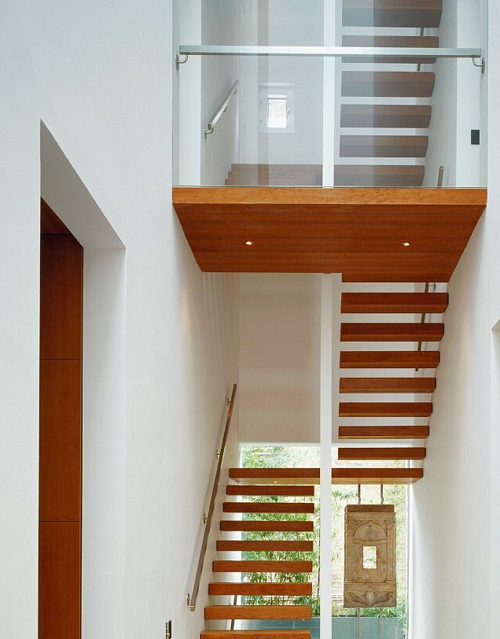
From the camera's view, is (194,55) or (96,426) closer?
(96,426)

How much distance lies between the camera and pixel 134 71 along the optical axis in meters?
4.43

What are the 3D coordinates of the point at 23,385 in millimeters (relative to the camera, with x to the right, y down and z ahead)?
(-633, 183, 2556)

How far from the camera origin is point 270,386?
10888 millimetres

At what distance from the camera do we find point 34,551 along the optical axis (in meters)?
2.63

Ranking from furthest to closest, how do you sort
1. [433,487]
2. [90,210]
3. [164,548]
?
[433,487] > [164,548] > [90,210]

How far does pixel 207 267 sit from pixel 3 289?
16.7ft

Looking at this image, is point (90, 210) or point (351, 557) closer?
point (90, 210)

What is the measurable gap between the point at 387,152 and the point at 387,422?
5.64 meters

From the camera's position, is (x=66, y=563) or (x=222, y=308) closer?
(x=66, y=563)

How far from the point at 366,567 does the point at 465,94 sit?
22.8 ft

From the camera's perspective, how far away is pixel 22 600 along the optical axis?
8.26ft

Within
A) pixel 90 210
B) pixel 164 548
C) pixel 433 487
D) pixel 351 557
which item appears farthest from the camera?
pixel 351 557

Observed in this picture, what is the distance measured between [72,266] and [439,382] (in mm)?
4951

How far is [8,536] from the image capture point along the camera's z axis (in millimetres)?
2404

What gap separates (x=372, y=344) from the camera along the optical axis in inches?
444

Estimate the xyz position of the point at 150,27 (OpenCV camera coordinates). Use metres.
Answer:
(-0.54, -1.60, 5.01)

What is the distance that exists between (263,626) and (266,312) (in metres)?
4.14

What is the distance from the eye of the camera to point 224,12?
597cm

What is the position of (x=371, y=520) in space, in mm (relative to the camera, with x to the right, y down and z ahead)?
(1490, 2464, 11127)

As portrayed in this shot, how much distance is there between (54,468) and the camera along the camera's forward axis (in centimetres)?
406

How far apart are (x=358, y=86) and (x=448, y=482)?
3.50 metres

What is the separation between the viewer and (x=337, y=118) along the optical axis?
595 cm
